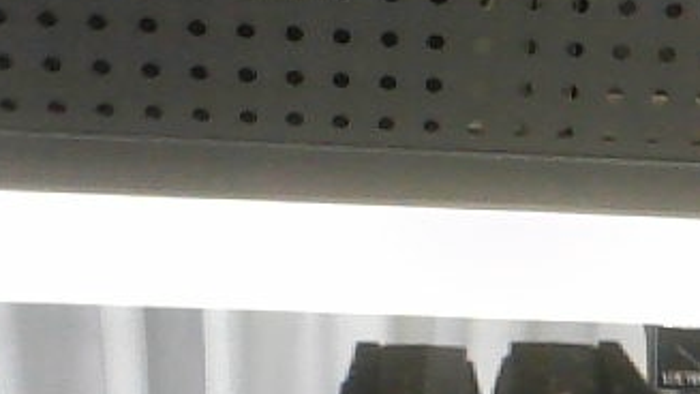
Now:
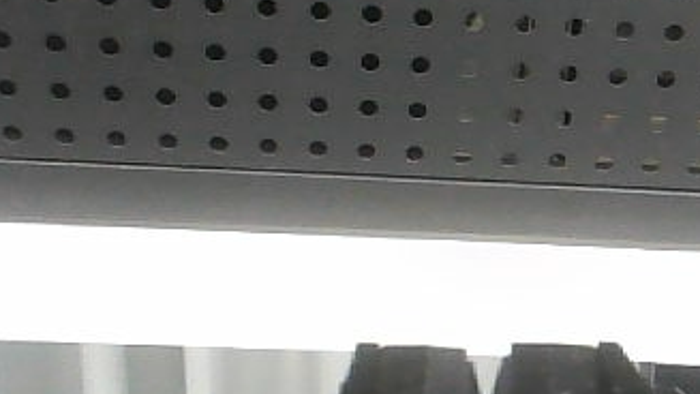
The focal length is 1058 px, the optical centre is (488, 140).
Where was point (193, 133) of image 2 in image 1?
[224, 108]
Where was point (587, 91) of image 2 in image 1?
[593, 66]
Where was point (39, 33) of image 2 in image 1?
[83, 13]
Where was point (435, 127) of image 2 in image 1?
[450, 101]
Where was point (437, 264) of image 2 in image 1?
[453, 230]
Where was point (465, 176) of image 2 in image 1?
[479, 148]
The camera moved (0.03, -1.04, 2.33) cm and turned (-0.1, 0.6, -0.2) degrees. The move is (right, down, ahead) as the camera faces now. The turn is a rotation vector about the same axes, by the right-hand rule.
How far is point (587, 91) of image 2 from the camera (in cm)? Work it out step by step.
In image 1: (593, 66)
Lens distortion: small
Corrected for the turn = (593, 66) rotated by (0.1, -0.6, 0.2) degrees = (582, 65)
Parallax in y = 65 - 91 = -26 px
Pixels from centre = 65 - 140 = -75 px
Depth = (focal length × move down - pixels from centre × move ahead) / parallax = (1058 × (-1.04) - (-75) × 2.33) / (-26) = (-1100.32 - (-174.75)) / (-26) = -925.57 / (-26) = 35.6 cm
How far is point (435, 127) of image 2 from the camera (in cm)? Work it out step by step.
In image 1: (450, 101)
Lens distortion: small
Corrected for the turn = (450, 101) rotated by (0.1, -0.6, 0.2) degrees = (439, 99)
Parallax in y = 99 - 127 = -28 px
Pixels from centre = 99 - 140 = -41 px
Depth = (focal length × move down - pixels from centre × move ahead) / parallax = (1058 × (-1.04) - (-41) × 2.33) / (-28) = (-1100.32 - (-95.53)) / (-28) = -1004.79 / (-28) = 35.9 cm
